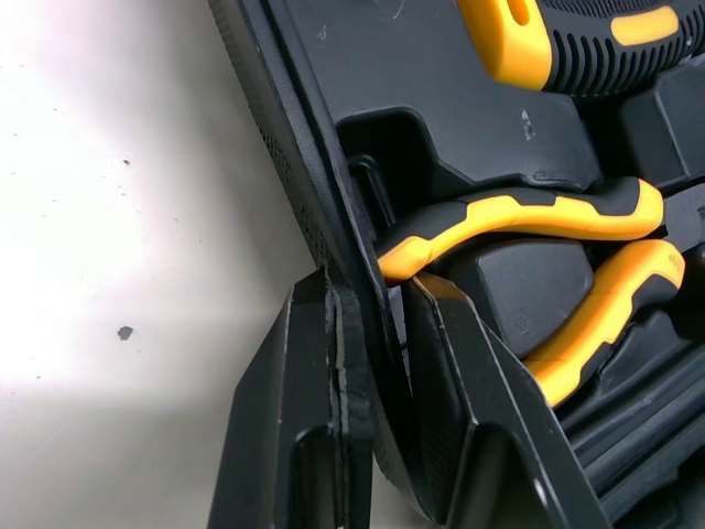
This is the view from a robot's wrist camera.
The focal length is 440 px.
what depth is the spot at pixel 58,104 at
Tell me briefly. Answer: The spot at pixel 58,104 sits 0.110 metres from the camera.
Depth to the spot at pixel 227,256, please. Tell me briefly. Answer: The z-distance from the camera to the spot at pixel 227,256 is 0.114 metres.
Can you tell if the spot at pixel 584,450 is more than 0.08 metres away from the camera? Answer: yes
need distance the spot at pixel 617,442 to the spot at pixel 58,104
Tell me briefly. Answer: The spot at pixel 617,442 and the spot at pixel 58,104 are 0.169 metres apart.
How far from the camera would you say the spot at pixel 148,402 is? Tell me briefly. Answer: The camera is separated from the spot at pixel 148,402 by 0.101 metres.
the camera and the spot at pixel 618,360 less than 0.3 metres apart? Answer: yes
